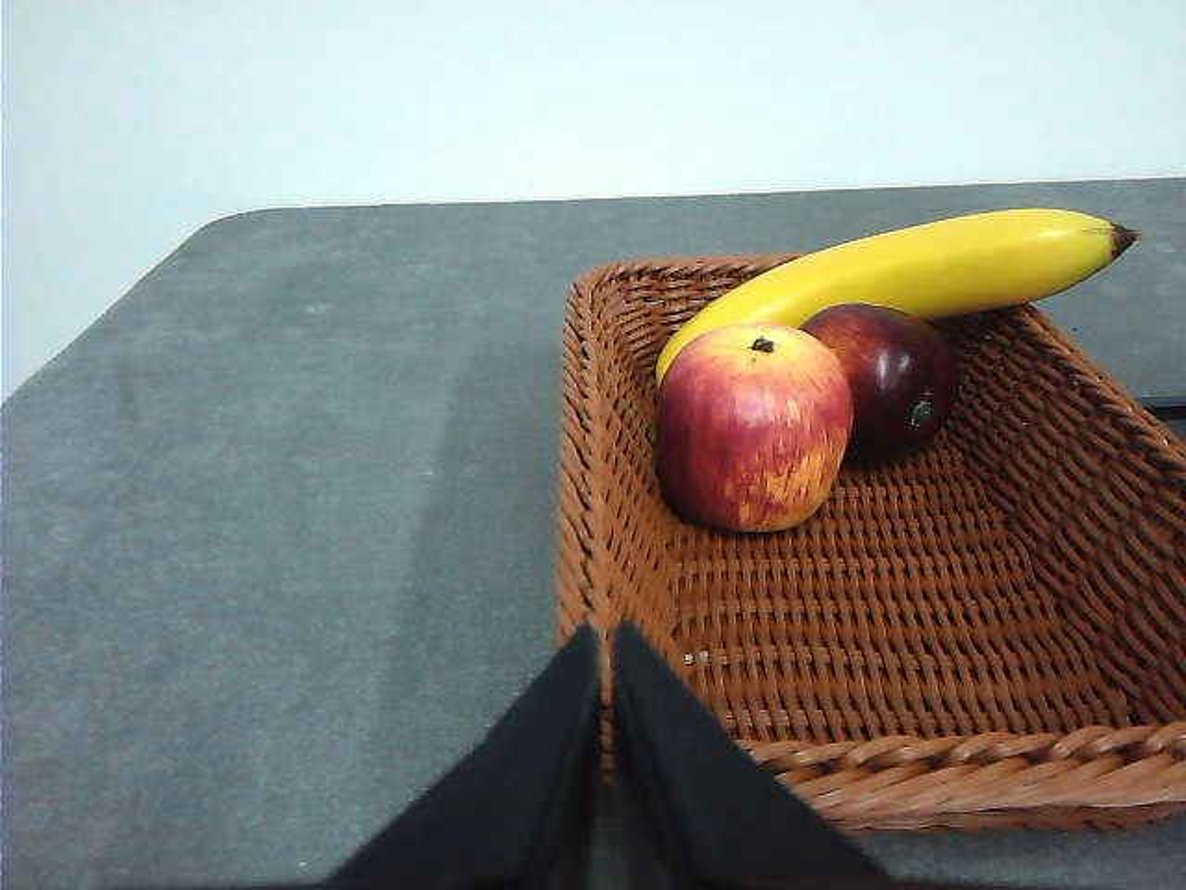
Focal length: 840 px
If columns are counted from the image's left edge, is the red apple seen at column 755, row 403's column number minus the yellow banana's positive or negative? Negative.
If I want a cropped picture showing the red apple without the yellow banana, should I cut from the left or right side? Right.
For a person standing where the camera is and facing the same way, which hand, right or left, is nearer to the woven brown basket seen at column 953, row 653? Right.
